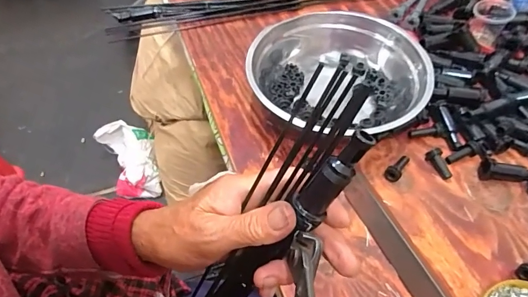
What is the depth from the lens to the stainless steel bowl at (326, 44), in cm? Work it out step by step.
Opposite edges: (246, 54), (434, 87)
True size across the line of sight ≈ 25.1 cm
Size in the image = √((434 − 246)² + (87 − 54)²) = 191 px
Focal length ≈ 390 px
Depth = focal length × true size / size in the image = 390 × 25.1 / 191 = 51.3 cm
